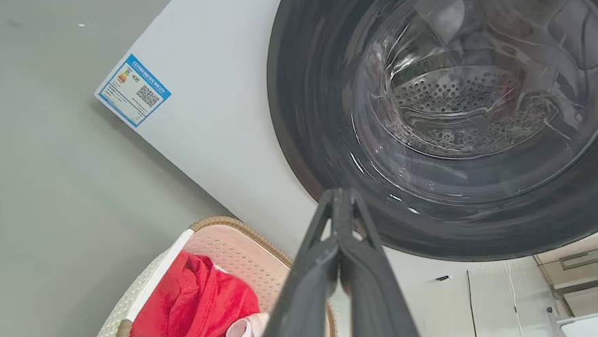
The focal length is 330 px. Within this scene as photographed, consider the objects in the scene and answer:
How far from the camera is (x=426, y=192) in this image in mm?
488

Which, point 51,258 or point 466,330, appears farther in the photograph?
point 466,330

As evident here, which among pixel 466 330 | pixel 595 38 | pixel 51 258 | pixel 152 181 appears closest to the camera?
pixel 595 38

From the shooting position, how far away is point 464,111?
0.44 m

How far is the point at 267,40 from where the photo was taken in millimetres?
405

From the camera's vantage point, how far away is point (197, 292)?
0.46 metres

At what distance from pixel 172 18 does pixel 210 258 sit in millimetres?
325

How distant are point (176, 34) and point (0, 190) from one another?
0.27 meters

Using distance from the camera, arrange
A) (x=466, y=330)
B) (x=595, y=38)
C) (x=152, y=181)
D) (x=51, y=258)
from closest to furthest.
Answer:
(x=595, y=38)
(x=51, y=258)
(x=152, y=181)
(x=466, y=330)

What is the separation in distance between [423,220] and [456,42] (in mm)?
258

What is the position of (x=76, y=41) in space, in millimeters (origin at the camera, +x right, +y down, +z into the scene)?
(-344, -197, 551)

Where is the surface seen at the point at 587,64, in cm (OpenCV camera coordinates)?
(31.1, -11.4, 32.1)

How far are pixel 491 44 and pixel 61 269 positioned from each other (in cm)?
57.8

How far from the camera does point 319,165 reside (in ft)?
1.52

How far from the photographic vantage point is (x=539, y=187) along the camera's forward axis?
16.43 inches

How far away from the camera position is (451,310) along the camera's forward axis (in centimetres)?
133.8

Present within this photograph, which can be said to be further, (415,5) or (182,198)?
(182,198)

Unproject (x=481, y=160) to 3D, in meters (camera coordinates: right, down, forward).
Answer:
(0.272, -0.013, 0.465)

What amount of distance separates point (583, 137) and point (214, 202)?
584 mm

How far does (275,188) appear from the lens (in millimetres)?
558

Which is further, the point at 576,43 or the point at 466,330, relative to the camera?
the point at 466,330

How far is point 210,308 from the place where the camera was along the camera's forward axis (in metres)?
0.47

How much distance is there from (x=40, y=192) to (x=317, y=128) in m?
0.35
